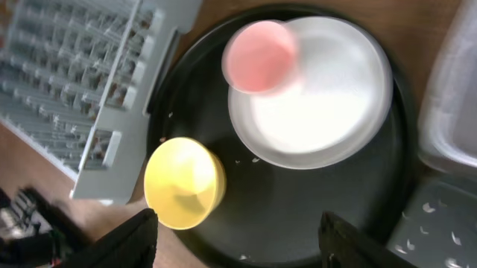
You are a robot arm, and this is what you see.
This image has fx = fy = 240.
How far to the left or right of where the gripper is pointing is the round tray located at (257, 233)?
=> 2.7 centimeters to the right
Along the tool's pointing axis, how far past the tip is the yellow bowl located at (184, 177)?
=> 23.5 centimeters
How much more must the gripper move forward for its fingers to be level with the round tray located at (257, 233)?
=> 16.2 centimeters
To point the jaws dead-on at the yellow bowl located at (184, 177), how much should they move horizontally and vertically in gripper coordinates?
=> 8.1 centimeters to the left; 14.3 centimeters down
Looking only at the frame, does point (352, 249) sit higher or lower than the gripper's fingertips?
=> lower
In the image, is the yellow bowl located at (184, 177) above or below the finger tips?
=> above
